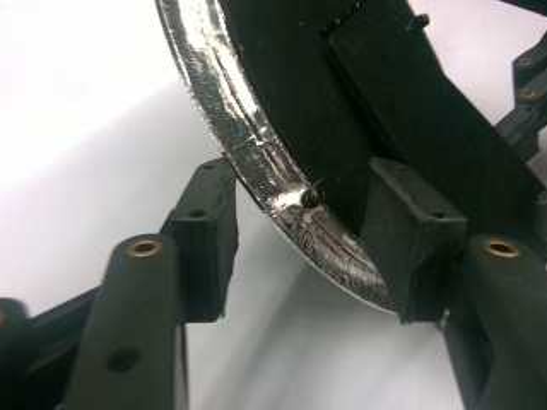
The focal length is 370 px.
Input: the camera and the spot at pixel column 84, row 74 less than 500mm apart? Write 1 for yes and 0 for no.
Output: 1
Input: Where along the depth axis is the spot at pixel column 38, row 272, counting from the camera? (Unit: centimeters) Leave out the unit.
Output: 14.2
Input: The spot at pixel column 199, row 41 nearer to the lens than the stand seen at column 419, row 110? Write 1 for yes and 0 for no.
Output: 1
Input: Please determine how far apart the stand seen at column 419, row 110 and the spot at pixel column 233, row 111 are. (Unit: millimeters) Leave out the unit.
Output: 63
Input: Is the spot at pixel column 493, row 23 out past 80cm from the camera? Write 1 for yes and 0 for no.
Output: 0
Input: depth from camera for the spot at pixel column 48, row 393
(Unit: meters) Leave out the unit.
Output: 0.061
